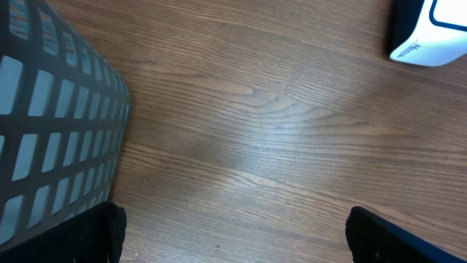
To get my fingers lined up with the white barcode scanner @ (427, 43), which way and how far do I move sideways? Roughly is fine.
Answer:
Should be 0.25 m to the right.
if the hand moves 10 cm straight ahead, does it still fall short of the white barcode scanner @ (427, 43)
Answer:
yes
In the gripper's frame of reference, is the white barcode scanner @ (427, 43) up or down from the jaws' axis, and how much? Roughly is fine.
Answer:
Go 0.04 m up.
